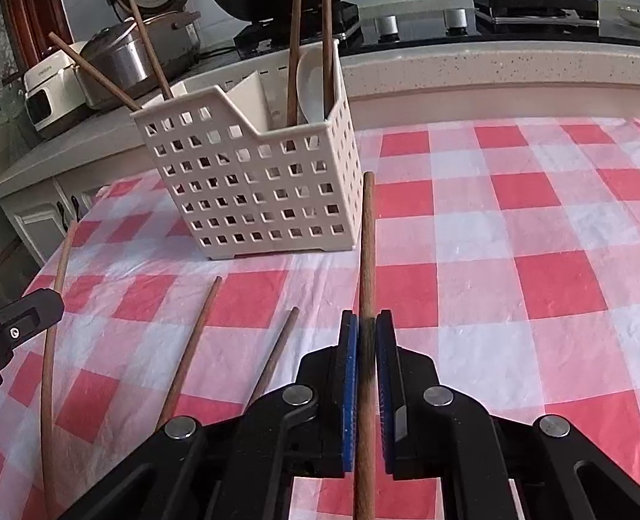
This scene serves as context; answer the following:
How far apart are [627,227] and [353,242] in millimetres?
230

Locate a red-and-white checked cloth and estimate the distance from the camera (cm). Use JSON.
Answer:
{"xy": [542, 256], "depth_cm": 23.5}

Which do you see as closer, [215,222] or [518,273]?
[518,273]

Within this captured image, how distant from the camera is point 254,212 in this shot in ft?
0.94

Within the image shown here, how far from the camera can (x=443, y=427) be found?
68mm

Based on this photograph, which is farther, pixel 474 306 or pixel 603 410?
pixel 474 306

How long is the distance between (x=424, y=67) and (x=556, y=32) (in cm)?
27.2

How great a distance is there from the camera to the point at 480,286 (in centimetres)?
23.4

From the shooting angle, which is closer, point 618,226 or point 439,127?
point 618,226

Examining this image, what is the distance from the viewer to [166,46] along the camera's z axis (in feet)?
2.44

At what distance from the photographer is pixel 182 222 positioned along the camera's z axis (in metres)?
0.41

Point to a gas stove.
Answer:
(482, 20)

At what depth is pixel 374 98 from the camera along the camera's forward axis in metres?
0.43

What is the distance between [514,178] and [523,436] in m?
0.31

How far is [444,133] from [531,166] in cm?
12.6

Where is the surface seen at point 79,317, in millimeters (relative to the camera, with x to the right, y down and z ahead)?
(-251, 63, 326)

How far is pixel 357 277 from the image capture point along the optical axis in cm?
27.3

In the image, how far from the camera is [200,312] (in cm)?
28.8

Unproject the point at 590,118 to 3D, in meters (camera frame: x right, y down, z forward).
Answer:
(0.351, -0.182, 0.368)
